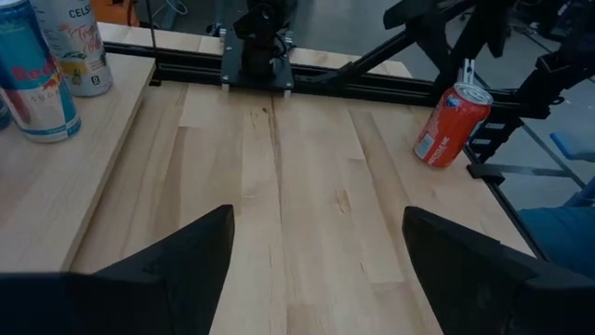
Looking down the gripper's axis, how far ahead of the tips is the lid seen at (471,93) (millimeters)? 320
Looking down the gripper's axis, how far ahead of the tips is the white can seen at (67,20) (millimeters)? 251
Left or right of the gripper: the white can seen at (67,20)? left
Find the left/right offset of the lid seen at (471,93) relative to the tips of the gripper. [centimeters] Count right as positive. 22.2
